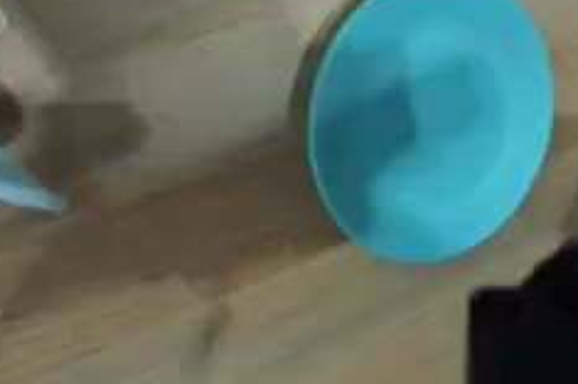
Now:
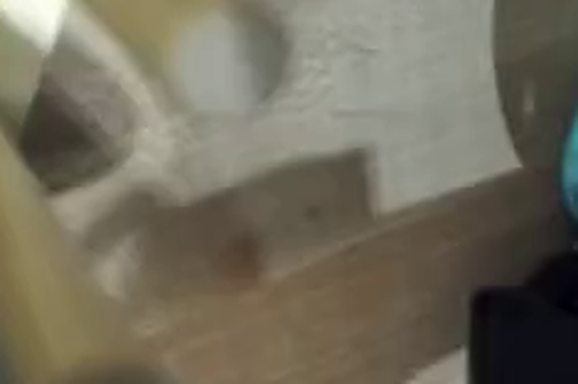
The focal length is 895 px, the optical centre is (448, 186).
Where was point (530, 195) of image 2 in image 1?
[267, 169]
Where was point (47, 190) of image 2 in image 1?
out of view
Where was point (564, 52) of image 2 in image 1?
[270, 84]
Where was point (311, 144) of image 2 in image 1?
[118, 130]
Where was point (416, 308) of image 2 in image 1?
[202, 235]
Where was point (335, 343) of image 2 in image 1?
[150, 251]
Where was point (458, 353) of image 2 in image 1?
[237, 268]
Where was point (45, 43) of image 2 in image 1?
out of view
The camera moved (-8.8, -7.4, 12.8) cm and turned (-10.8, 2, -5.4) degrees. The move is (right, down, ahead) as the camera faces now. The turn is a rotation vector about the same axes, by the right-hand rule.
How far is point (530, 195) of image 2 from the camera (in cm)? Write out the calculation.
Match in image 1: (267, 169)
Lens distortion: small
Without the rotation = (267, 169) rotated by (10.8, -2, 5.4) degrees = (240, -22)
Disparity in x = 240 - 530 = -290 px
Pixels from centre = 240 - 448 = -208 px
Depth = (focal length × move right - pixels from centre × move ahead) / disparity = (895 × (-8.8) - (-208) × 12.8) / (-290) = (-7876 - (-2662.4)) / (-290) = -5213.6 / (-290) = 18.0 cm
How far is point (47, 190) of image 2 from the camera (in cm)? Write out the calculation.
Match in image 1: out of view, so can't triangulate
Depth by eye ≈ 12.2 cm
